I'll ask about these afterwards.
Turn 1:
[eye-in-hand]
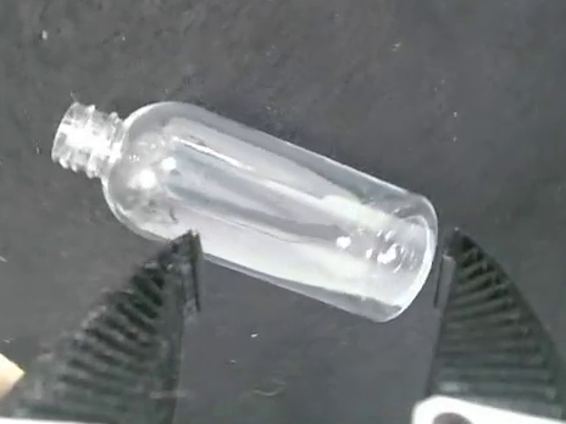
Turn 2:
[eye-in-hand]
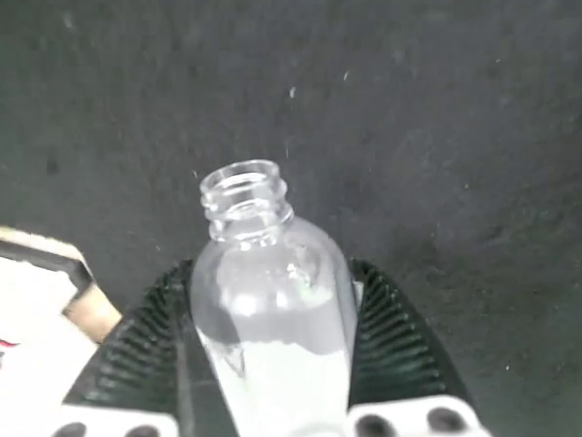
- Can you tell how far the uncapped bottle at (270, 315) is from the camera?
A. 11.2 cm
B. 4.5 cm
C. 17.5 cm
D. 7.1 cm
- A.
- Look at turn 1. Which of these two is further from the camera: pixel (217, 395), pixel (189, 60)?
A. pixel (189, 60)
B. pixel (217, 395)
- B.
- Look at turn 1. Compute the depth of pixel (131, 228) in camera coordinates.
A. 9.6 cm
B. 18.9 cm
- B.
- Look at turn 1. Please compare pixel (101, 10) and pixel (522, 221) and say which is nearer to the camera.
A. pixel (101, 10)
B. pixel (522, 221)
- A.
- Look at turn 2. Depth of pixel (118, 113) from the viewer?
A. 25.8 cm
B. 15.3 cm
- B.
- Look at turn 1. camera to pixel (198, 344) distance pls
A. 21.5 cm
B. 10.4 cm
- A.
